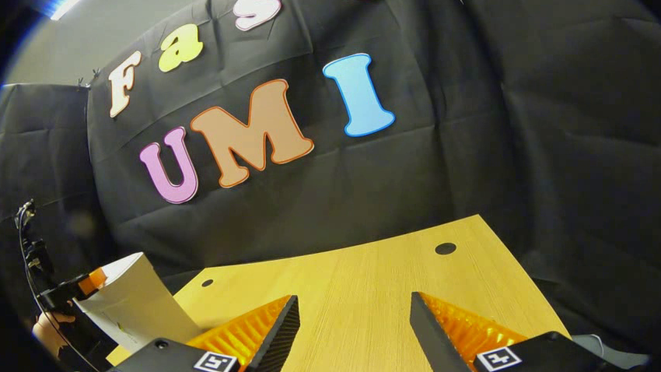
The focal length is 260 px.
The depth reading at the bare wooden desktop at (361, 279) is 61.2 centimetres.
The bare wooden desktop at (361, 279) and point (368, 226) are 29.7 centimetres apart.
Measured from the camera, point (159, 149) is 90.7 centimetres away.
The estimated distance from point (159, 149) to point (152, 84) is 36.1 centimetres.
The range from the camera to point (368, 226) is 88.4 centimetres.
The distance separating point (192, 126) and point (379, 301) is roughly 93.1 centimetres.
